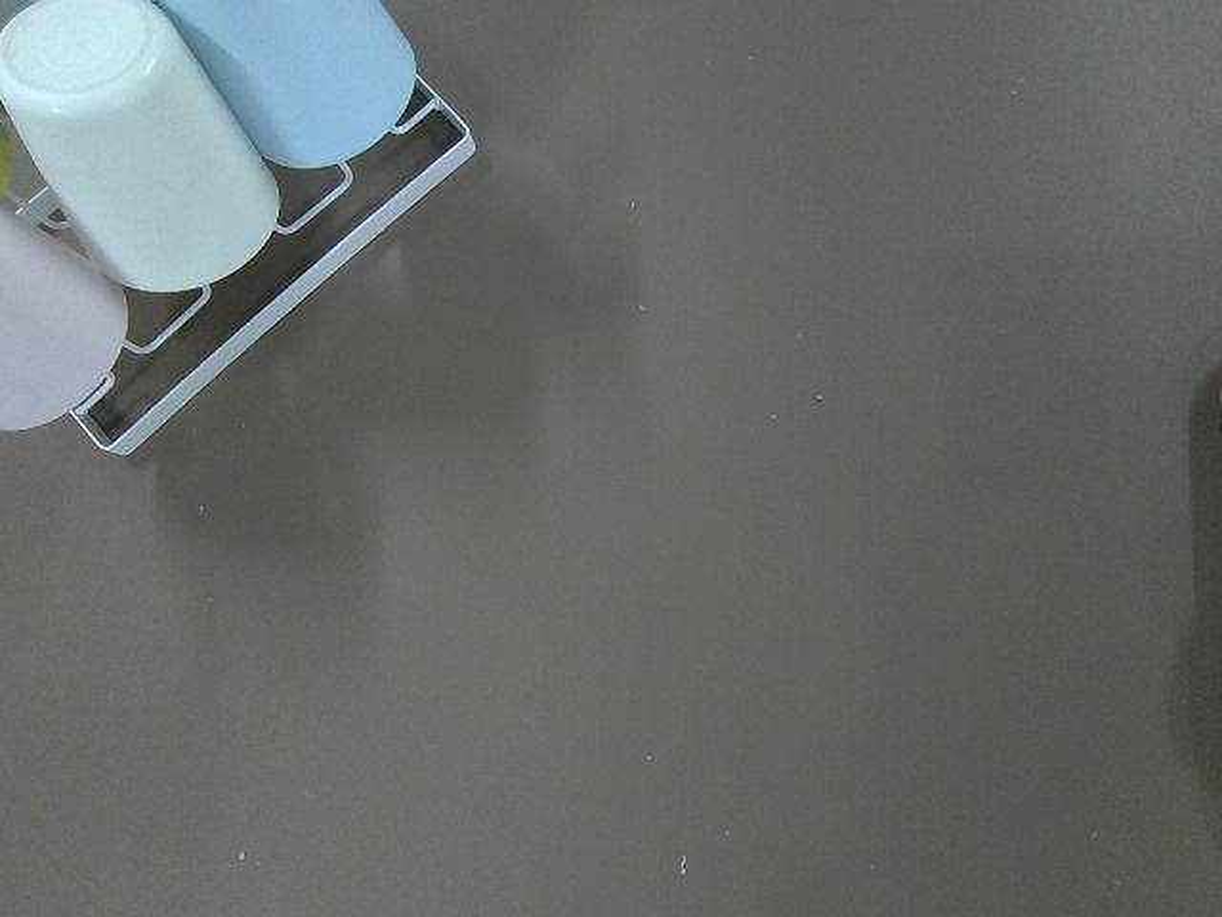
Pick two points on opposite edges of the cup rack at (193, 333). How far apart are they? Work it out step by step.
Real span ≈ 22.8 cm
Opposite edges: (75, 419), (440, 99)
Span in the image = √((440 - 75)² + (419 - 99)²) = 485 px
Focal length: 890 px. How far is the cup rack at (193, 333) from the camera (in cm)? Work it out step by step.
Distance = focal length · real span / span in the image = 890 · 22.8 / 485 = 41.8 cm
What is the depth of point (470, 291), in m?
0.415
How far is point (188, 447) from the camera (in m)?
0.410
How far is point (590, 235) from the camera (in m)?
0.417
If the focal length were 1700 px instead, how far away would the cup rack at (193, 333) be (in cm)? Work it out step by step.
Distance = focal length · real span / span in the image = 1700 · 22.8 / 485 = 79.9 cm
